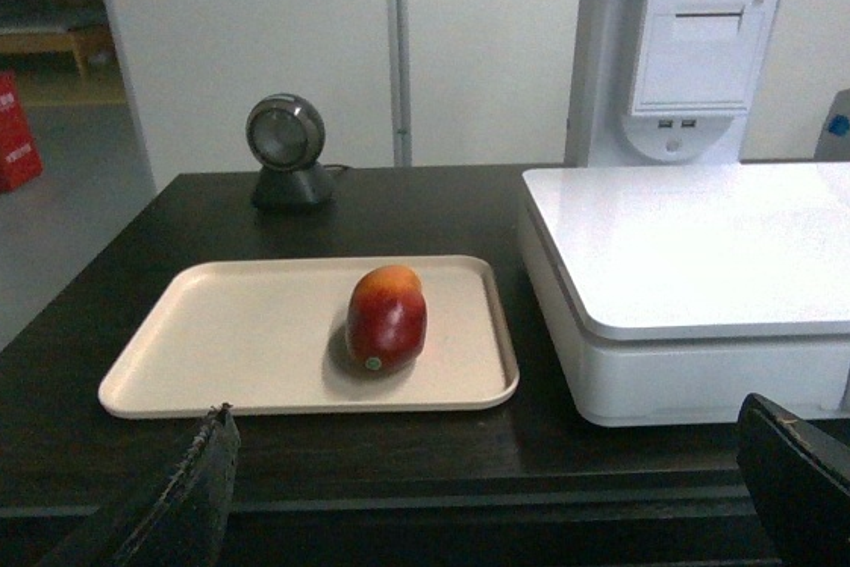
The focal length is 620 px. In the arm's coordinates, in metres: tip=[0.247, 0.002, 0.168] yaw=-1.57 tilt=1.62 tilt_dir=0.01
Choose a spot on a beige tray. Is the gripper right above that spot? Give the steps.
Beige tray: at (244, 335)
Where the gripper would land: below the picture
Offset right in the picture: about -0.165 m
Offset up in the picture: about 0.360 m
Picture right, in the arm's axes = (cos(yaw), sin(yaw)) = (cos(-1.57), sin(-1.57)) = (0.001, -1.000)
Picture up, in the arm's axes = (-sin(yaw), cos(yaw)) = (1.000, 0.001)
Move = offset right * picture right + offset up * picture up = -0.165 * (0.001, -1.000) + 0.360 * (1.000, 0.001) = (0.360, 0.165) m
Target = tip + move = (0.247, 0.002) + (0.360, 0.165) = (0.607, 0.167) m
Distance to move = sqrt(0.360^2 + 0.165^2) = 0.396 m
Lined up (within 0.02 m)? 0.396 >= 0.02, so no
